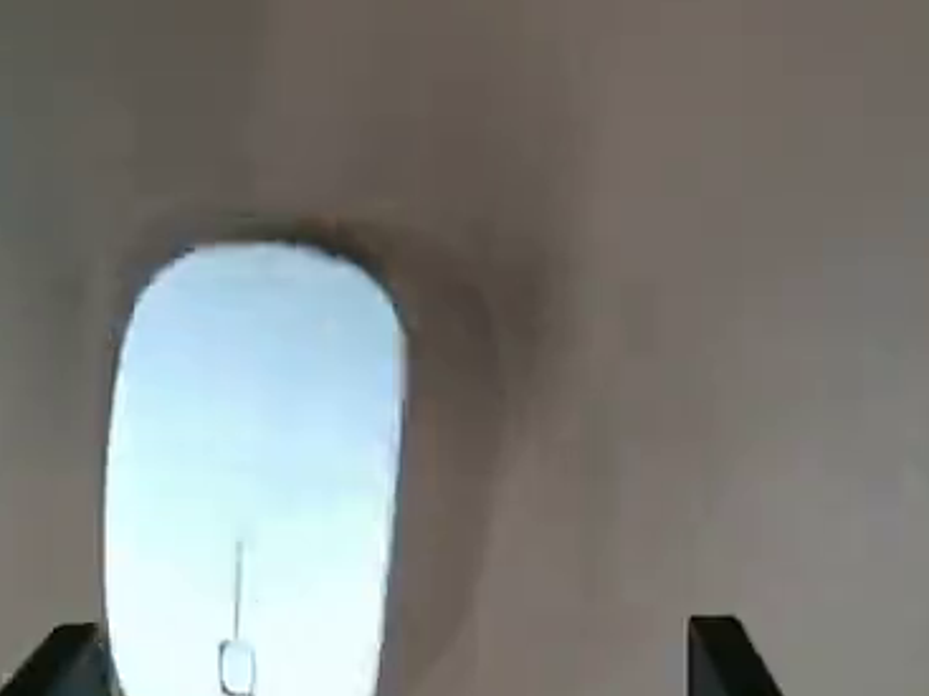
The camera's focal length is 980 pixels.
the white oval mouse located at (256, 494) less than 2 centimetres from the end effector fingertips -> no
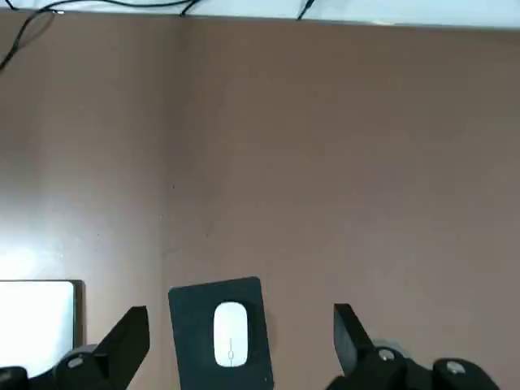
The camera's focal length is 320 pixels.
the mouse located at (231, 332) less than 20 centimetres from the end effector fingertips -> no
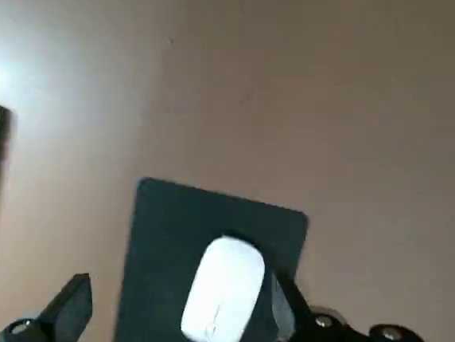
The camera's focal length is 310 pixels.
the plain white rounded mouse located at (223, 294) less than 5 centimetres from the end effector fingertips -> no
